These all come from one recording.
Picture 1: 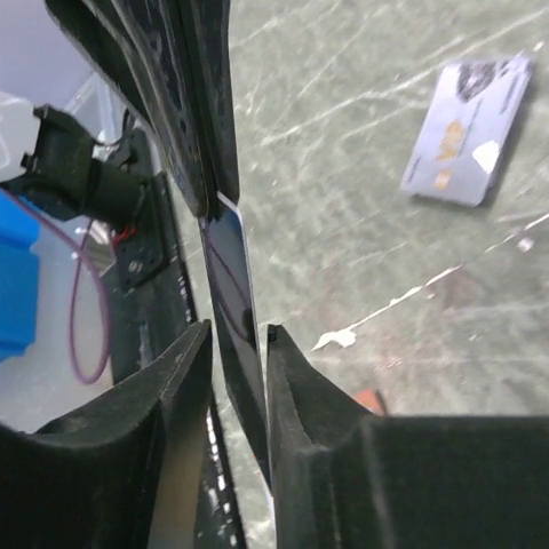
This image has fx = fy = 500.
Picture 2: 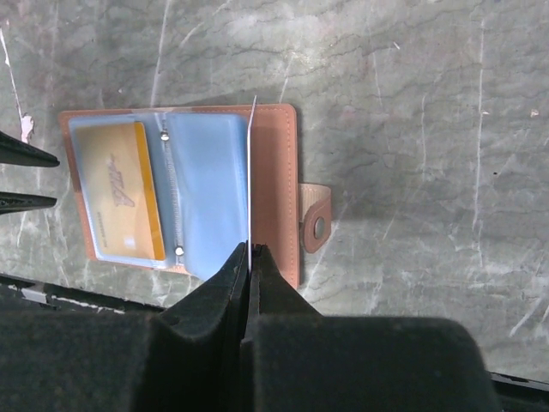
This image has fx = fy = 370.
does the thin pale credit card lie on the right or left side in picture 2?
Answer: Left
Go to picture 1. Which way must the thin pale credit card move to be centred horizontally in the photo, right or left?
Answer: Left
